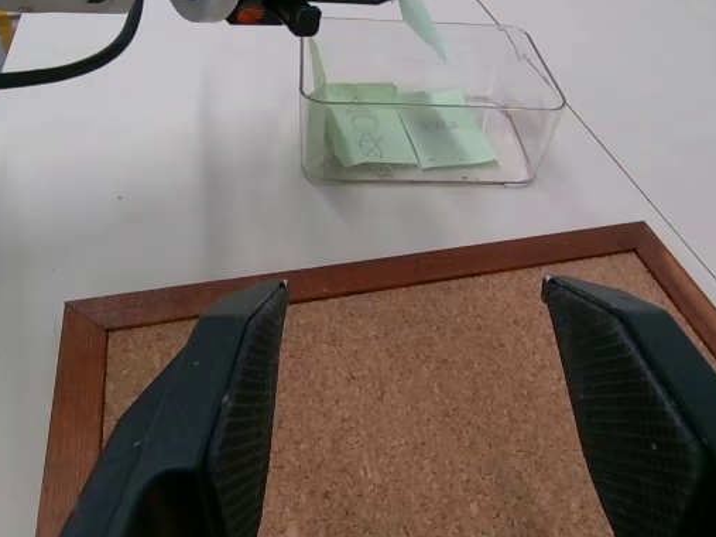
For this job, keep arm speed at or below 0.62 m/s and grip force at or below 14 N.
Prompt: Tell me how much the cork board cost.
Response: Can't tell from the photo.

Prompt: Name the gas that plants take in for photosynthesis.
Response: Carbon dioxide

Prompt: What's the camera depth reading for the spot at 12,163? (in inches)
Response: Roughly 12.9 inches from the viewpoint.

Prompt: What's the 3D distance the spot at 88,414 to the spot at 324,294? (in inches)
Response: Roughly 4.3 inches.

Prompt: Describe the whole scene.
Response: A cork board with a reddish-brown wooden frame lies on a white surface, with two dark ribbed gripper fingers in front of it. Beyond it is a transparent container with pale green paper notes inside, some with drawing or writing on them. At the top, part of another device with a black cable is visible, with another pale green note near its tip.

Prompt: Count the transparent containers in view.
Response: There is one transparent container.

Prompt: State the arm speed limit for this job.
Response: 0.62 m/s

